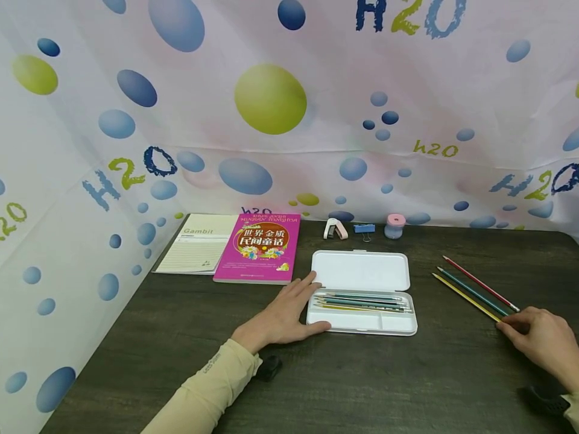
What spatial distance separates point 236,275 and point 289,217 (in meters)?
0.222

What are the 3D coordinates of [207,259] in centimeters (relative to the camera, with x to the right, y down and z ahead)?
(-18.2, 10.5, 66.1)

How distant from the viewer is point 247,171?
2.117 feet

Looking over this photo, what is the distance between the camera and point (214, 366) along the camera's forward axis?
0.411 metres

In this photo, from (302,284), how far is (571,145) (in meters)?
0.590

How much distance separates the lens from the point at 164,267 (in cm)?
66.4

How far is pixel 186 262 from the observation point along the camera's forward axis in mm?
662

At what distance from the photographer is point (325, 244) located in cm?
68.5

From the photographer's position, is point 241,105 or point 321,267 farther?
point 321,267

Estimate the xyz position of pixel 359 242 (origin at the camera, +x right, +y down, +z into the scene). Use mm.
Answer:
(171, 69, 684)

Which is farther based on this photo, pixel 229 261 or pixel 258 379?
pixel 229 261

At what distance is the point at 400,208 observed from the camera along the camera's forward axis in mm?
665

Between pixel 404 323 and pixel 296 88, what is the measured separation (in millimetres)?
500

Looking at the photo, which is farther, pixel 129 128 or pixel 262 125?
pixel 129 128

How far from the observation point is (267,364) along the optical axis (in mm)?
451

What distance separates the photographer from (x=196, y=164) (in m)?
0.653

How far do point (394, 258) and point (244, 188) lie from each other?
1.288ft

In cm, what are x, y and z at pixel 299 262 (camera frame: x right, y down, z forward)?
(2.3, 11.4, 65.1)

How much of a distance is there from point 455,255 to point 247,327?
49.5 centimetres

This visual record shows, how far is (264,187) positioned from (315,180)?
126mm

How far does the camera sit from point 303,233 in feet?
2.386
